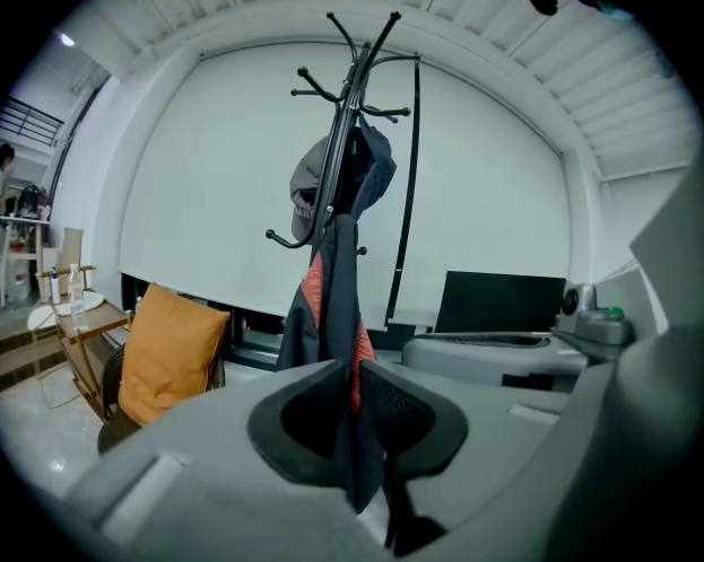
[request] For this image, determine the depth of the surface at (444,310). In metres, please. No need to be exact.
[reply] 0.51 metres.
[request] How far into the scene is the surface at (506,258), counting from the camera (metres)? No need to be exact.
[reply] 0.79 metres.
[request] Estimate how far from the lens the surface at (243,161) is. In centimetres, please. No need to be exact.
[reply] 62 centimetres.
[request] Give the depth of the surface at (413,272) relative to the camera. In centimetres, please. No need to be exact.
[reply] 73 centimetres.
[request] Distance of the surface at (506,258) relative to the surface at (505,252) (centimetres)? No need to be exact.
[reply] 4 centimetres.
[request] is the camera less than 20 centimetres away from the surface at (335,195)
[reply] No.
